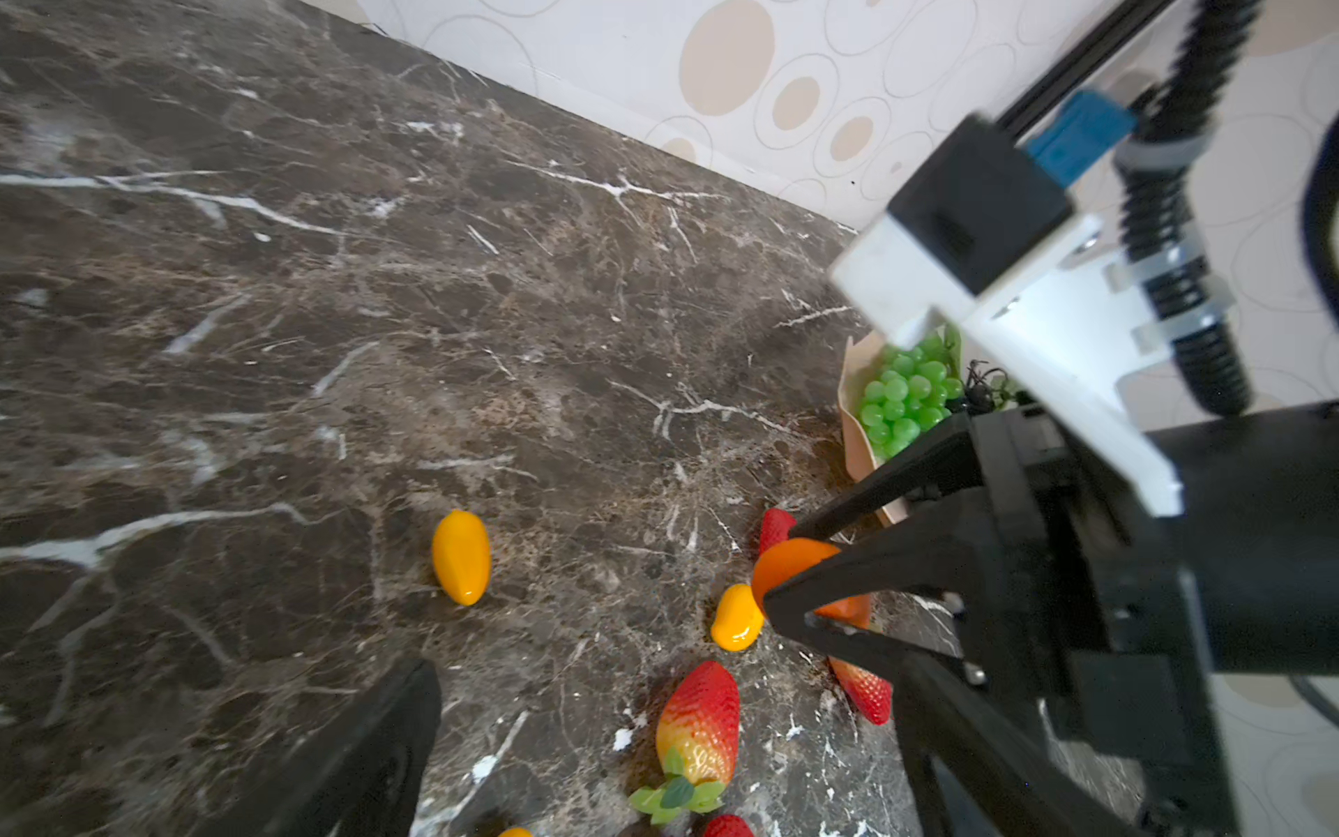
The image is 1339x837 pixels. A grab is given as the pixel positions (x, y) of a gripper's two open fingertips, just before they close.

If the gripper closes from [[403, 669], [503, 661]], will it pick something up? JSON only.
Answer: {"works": false, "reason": "misses"}

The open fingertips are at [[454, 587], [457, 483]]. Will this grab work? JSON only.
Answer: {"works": false, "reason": "finger_hits_object"}

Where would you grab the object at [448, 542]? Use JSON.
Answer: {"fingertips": [[402, 573], [506, 557]]}

